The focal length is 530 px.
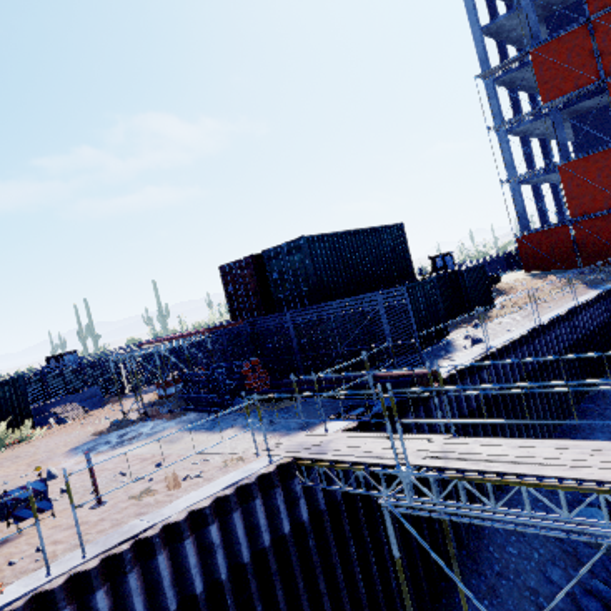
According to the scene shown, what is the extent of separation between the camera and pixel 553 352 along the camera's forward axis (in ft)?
65.4

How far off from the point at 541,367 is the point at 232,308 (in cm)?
1245

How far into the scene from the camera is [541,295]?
2751cm

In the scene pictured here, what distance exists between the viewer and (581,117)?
3923 centimetres

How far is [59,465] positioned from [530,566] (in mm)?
13288

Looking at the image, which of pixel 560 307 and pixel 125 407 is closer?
pixel 560 307

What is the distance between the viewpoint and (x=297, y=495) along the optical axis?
1070 cm

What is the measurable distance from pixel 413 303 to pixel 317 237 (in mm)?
4604

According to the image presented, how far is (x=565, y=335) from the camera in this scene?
815 inches

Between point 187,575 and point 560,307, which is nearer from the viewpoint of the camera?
point 187,575

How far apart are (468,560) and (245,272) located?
42.6 feet

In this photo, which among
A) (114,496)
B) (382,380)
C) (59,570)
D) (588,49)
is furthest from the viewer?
(588,49)

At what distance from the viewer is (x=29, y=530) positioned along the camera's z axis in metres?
10.4

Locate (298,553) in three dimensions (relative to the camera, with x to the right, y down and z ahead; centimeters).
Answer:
(-11, 487, 1069)

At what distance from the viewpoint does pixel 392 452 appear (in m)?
9.56

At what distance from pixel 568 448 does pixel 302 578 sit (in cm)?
576

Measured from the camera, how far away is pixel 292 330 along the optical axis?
1806 centimetres

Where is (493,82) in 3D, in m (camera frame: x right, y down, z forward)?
(14.37, -17.02, 39.61)

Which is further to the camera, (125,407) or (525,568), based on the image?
(125,407)

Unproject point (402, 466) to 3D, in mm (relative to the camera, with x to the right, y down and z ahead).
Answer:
(1608, 2647, 8853)

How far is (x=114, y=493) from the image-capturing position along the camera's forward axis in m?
11.4

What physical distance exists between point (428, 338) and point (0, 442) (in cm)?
1716

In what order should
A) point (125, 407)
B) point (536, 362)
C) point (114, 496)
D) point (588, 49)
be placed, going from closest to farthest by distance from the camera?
1. point (114, 496)
2. point (536, 362)
3. point (125, 407)
4. point (588, 49)
